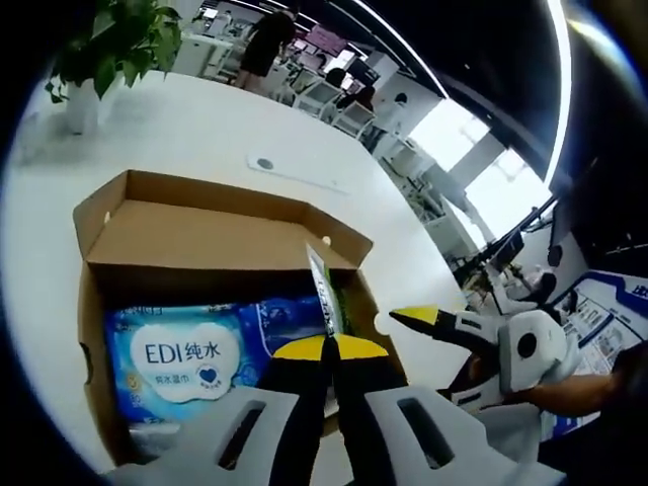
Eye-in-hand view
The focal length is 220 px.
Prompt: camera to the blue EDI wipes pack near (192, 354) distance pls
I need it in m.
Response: The depth is 0.14 m.

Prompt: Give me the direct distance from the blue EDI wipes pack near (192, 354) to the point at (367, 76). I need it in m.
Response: approx 4.22 m

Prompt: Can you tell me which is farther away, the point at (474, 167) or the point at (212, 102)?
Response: The farther one is the point at (474, 167).

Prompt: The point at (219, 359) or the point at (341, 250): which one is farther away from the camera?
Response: That would be the point at (341, 250).

